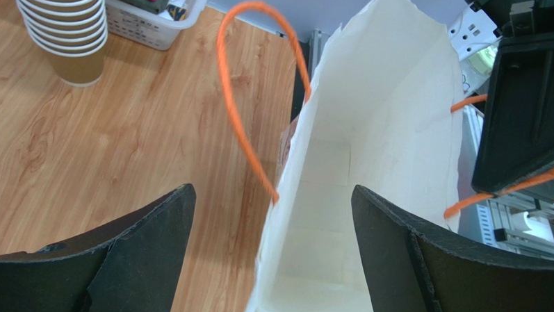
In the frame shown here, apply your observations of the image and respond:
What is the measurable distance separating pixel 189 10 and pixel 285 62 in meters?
0.239

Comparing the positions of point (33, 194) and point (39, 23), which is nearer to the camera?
point (39, 23)

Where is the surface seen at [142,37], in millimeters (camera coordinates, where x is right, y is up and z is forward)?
(-228, 199, 502)

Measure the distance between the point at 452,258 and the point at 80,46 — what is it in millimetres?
450

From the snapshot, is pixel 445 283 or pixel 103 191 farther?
pixel 103 191

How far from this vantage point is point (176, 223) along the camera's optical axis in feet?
0.405

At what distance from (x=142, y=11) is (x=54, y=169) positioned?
10.00 inches

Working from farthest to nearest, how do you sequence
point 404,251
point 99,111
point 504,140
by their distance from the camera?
point 99,111 > point 504,140 > point 404,251

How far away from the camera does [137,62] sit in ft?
1.682

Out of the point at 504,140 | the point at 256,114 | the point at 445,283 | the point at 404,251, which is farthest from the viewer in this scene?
the point at 256,114

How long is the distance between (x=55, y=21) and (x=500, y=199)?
37.29 inches

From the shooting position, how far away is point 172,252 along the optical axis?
117 mm

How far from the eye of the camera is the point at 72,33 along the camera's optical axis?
13.75 inches

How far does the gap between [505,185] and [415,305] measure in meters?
0.122

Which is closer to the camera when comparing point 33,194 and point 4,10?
point 33,194

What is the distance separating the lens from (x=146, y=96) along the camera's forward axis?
1.627 ft

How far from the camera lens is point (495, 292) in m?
0.054

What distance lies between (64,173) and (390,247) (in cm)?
44.9

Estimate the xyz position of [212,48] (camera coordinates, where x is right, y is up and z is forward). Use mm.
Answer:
(-128, 211, 589)

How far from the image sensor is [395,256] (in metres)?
0.096

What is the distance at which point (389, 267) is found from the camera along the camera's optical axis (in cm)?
10.1

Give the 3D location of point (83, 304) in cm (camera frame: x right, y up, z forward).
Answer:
(-4.2, -3.2, 6.4)

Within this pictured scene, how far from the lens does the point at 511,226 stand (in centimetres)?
73.1
